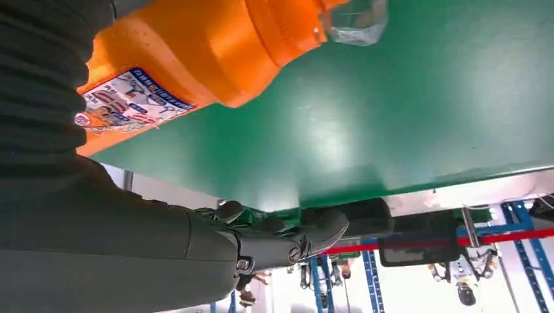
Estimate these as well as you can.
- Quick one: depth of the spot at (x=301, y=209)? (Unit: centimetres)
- Roughly 85.1 centimetres.
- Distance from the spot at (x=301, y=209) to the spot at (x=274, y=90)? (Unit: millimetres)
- Approximately 648 millimetres.
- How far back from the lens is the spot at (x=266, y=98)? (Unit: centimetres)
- About 25.5 centimetres from the camera.
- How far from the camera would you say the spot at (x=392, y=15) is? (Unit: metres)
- Its depth is about 0.178 metres.
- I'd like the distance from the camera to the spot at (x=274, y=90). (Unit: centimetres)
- Roughly 24.3 centimetres from the viewpoint.
